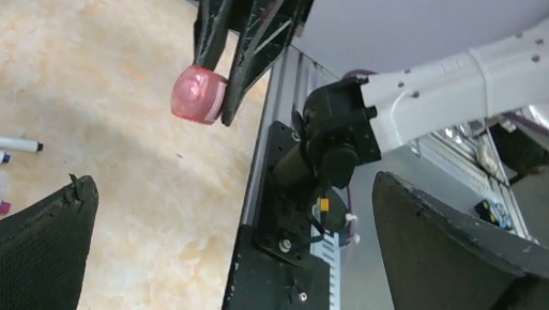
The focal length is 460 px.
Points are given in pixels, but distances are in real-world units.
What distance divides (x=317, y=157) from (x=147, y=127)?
179 millimetres

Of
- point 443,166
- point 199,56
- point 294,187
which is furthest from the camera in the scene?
point 443,166

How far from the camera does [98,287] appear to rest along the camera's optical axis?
1.170ft

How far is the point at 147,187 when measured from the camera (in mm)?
437

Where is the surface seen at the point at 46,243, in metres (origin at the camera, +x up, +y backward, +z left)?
(-0.020, -0.104, 0.053)

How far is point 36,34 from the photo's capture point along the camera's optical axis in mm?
452

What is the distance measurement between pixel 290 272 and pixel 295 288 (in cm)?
1.7

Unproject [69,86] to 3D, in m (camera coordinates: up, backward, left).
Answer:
(0.069, -0.443, 0.206)

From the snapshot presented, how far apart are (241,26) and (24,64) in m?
0.29

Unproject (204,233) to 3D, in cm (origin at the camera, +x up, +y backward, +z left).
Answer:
(-7.6, -45.2, 6.9)

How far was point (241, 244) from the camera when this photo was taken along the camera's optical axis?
0.47 metres

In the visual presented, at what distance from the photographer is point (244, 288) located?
443mm

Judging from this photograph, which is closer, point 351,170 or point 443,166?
point 351,170

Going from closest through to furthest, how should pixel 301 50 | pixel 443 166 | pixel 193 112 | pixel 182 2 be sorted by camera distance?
pixel 193 112 < pixel 182 2 < pixel 301 50 < pixel 443 166

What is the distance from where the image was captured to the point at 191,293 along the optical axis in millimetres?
405

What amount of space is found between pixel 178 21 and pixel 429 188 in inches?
18.95

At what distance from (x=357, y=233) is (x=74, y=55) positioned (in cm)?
39.7

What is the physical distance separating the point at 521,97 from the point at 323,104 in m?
0.17

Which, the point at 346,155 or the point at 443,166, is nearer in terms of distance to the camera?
the point at 346,155

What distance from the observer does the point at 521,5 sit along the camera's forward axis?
70.0 cm

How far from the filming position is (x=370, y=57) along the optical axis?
0.79 meters

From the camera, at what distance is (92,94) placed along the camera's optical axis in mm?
456

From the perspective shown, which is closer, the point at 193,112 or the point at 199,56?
the point at 193,112
